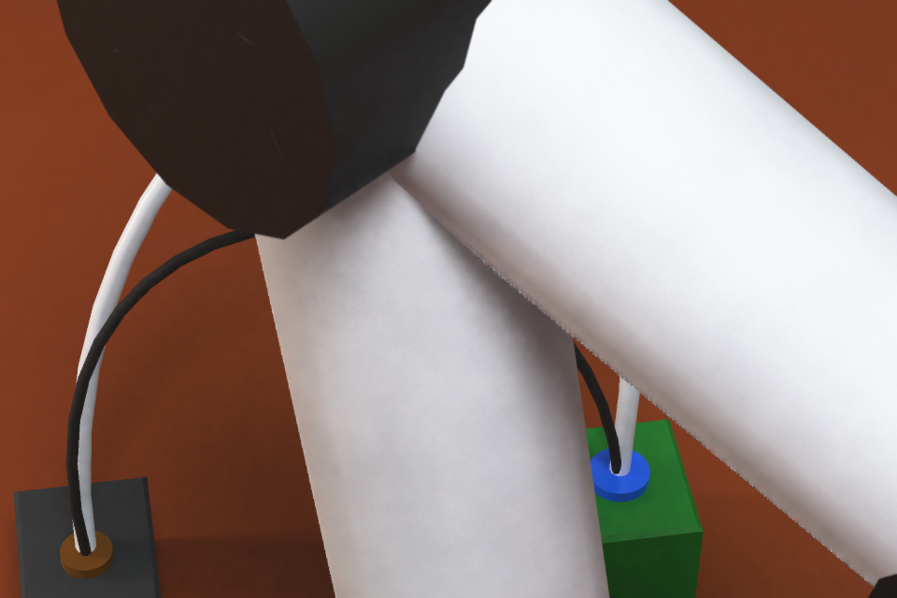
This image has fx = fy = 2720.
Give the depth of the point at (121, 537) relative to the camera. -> 1.077 m.
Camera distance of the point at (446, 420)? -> 0.746 m.
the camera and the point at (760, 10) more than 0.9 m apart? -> Yes.
